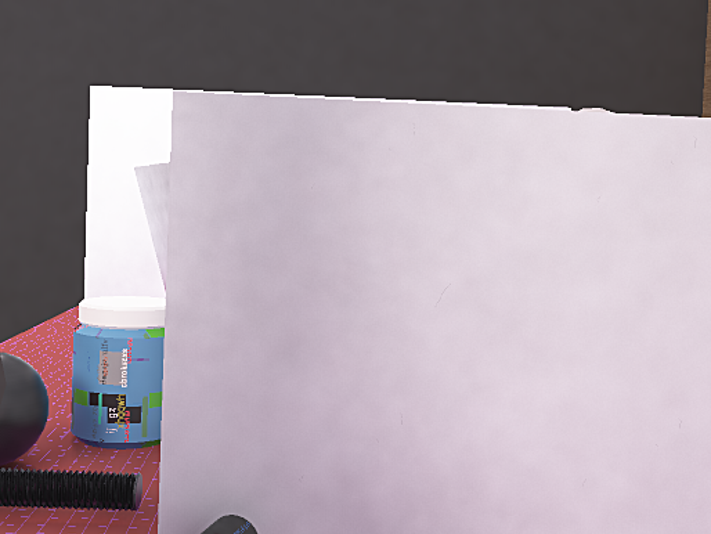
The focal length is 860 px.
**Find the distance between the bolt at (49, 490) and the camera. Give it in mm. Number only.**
442

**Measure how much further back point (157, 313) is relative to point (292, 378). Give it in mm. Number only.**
170

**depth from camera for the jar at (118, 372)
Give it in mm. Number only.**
568

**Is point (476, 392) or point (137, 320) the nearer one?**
point (476, 392)

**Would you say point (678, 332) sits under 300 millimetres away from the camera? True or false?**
false

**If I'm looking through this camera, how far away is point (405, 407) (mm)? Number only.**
416

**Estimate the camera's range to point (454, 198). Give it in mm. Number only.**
411

